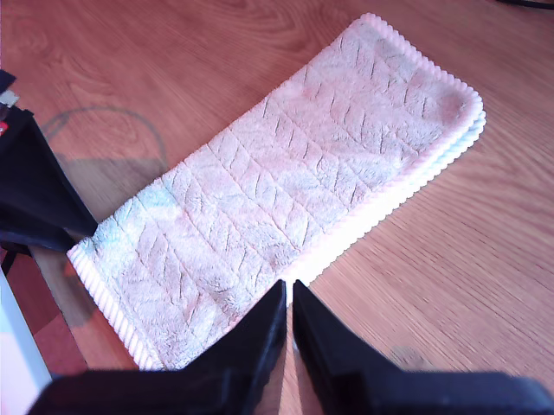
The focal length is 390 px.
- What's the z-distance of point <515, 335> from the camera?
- It's 21.1 cm away.
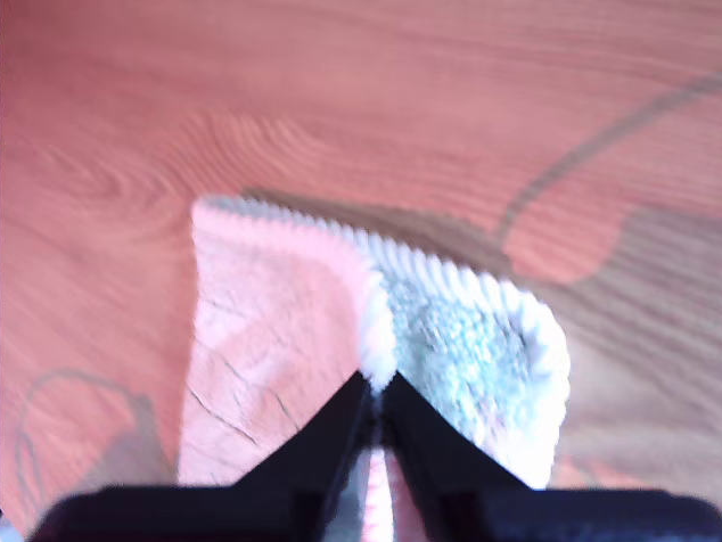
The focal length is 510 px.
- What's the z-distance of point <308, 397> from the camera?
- It's 18.0 cm away.
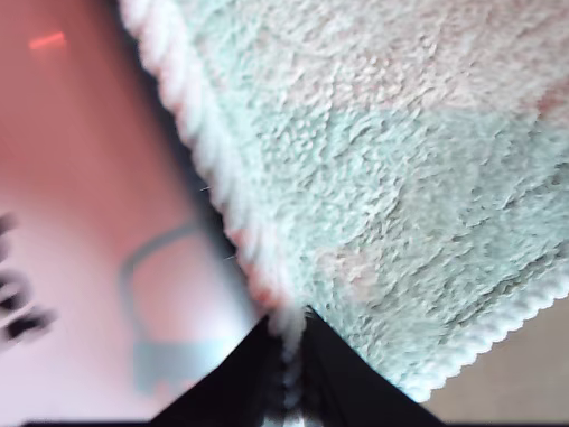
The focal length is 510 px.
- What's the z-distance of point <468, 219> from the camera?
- It's 16.4 cm away.
